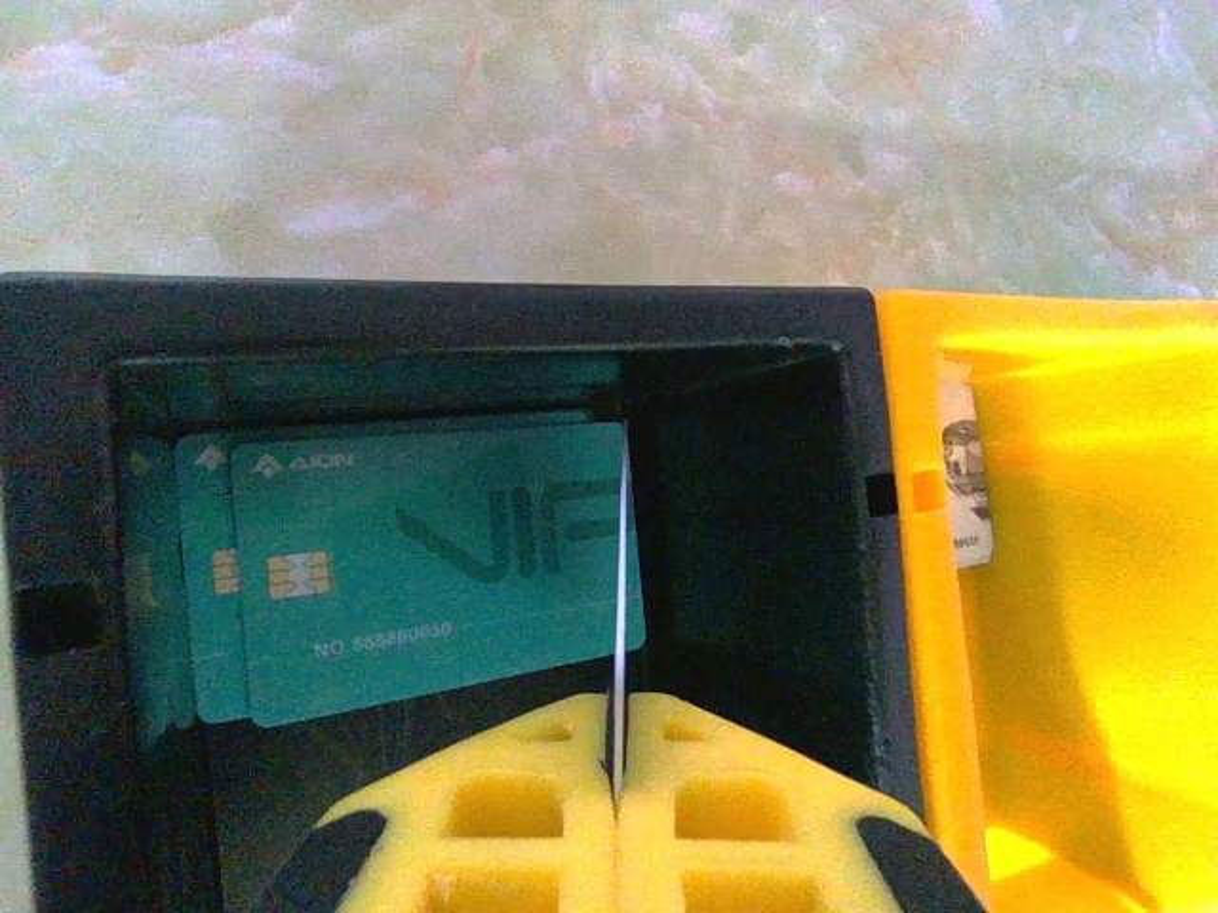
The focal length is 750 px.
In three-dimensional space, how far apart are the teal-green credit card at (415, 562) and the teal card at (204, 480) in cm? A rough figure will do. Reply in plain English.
The teal card at (204, 480) lies at a distance from the teal-green credit card at (415, 562) of about 4 cm.
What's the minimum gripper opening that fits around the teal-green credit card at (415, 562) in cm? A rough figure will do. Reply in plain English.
Width-wise, the teal-green credit card at (415, 562) comes in at 5 cm.
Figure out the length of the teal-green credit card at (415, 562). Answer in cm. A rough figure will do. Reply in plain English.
A ruler laid along the teal-green credit card at (415, 562) would read about 8 cm.
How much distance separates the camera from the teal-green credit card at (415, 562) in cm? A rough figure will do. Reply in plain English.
As far as I can tell, the teal-green credit card at (415, 562) is 16 cm from the camera.
